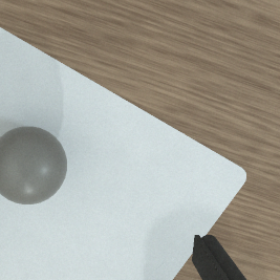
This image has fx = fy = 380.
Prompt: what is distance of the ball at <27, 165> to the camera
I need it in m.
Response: 0.235 m

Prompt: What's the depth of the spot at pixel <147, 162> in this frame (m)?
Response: 0.312 m

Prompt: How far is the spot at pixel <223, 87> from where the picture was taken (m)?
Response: 0.310 m

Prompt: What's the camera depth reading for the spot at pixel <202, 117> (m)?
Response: 0.313 m

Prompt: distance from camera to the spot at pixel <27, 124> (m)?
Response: 0.282 m

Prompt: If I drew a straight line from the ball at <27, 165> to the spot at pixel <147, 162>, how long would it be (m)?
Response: 0.109 m

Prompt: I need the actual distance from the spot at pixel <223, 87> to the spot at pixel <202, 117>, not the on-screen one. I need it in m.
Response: 0.027 m

